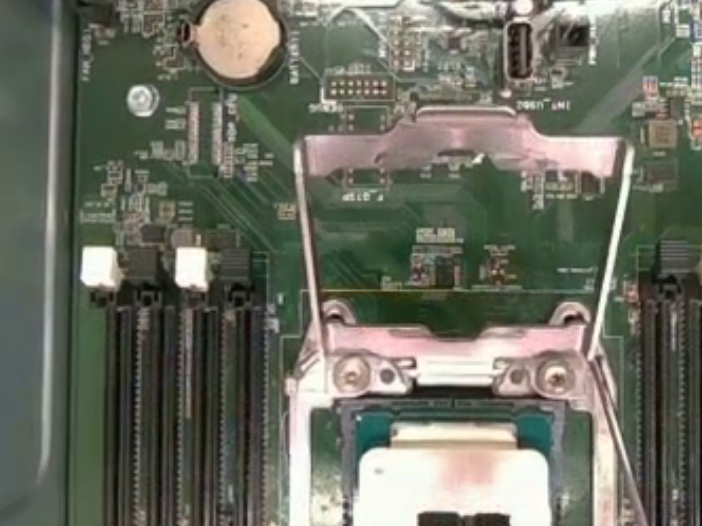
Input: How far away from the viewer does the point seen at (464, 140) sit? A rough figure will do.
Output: 19 cm
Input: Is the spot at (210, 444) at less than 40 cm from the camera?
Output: Yep
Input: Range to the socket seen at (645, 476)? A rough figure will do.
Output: 19 cm
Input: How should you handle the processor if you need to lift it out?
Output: Hold it gently by its edges and lift it straight up, without touching the contacts underneath.
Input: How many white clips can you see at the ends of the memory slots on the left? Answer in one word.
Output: Two
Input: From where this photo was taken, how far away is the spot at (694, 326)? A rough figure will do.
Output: 19 cm
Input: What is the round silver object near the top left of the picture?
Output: a coin cell battery
